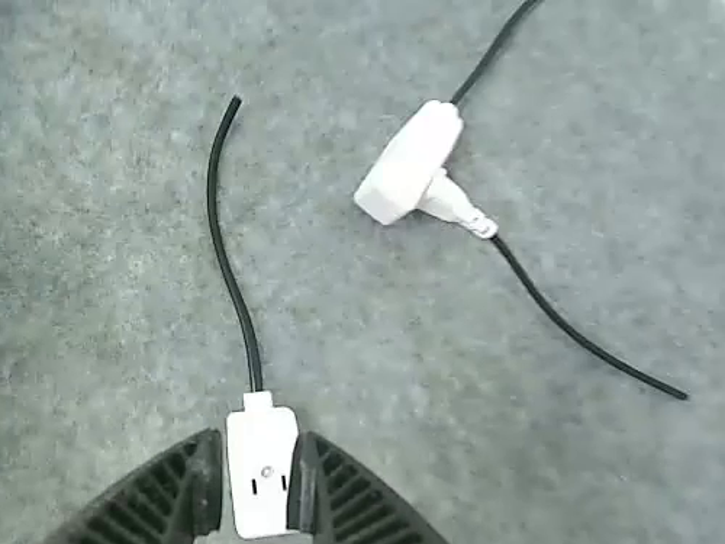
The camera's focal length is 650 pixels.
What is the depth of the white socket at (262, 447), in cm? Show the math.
Actual size: about 5.7 cm
Edge pixels: (262, 392), (262, 537)
Size in pixels = 537 - 392 = 145 px
Distance = focal length * actual size / size in pixels = 650 * 5.7 / 145 = 25.6 cm
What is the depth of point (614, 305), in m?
0.31
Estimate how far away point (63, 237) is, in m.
0.27
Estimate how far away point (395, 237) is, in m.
0.29
